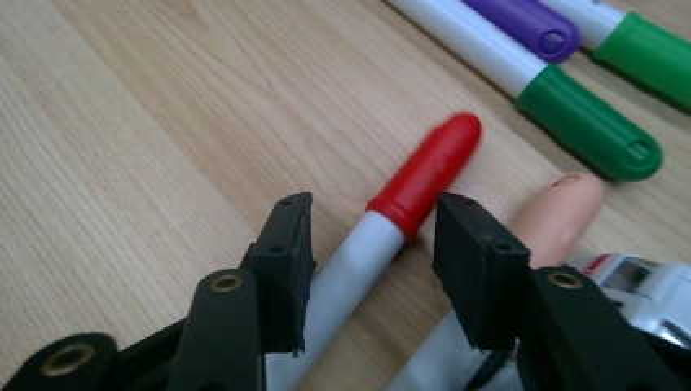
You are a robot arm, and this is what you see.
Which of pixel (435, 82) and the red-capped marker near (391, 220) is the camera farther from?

pixel (435, 82)

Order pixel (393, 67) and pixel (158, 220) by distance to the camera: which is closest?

pixel (158, 220)

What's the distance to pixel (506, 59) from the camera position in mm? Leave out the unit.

122

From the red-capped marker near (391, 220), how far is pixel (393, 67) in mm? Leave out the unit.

66

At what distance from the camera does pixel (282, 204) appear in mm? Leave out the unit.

88

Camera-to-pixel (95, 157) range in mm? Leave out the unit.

122

